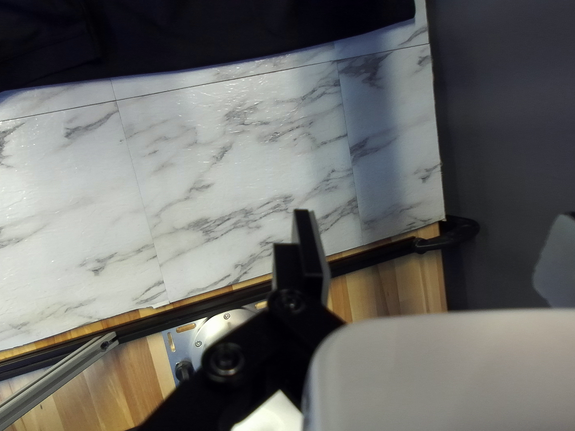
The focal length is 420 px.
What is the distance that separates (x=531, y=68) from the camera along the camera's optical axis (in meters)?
0.564

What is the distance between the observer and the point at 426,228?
0.704 metres

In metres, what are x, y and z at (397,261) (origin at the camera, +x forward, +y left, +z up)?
(0.700, -0.177, -0.076)

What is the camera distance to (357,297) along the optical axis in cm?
68.5

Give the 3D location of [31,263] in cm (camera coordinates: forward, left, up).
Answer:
(49.8, 31.8, -5.9)

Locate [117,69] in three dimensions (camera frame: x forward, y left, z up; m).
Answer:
(0.495, 0.206, 0.177)

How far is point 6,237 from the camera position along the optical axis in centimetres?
48.3

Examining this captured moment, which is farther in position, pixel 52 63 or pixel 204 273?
pixel 204 273

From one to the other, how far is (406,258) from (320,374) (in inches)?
25.91

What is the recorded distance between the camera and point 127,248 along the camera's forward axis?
1.765ft

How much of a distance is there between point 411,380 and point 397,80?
0.628 meters

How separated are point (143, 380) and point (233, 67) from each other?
1.477 feet

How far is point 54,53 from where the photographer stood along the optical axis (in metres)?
0.465

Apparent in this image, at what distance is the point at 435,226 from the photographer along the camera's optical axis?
0.709 m

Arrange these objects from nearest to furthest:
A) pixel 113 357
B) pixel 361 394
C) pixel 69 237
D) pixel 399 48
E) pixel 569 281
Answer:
pixel 361 394 → pixel 569 281 → pixel 69 237 → pixel 113 357 → pixel 399 48

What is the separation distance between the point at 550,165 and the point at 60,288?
0.654m

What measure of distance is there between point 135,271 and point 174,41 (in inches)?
11.79

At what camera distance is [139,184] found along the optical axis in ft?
1.740

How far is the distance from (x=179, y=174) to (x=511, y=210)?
1.590ft

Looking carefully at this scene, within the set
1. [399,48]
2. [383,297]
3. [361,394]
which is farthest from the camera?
[383,297]

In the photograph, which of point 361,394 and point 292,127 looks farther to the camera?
point 292,127

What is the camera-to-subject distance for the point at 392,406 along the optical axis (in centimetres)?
6.7

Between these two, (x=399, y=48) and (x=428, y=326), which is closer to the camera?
(x=428, y=326)
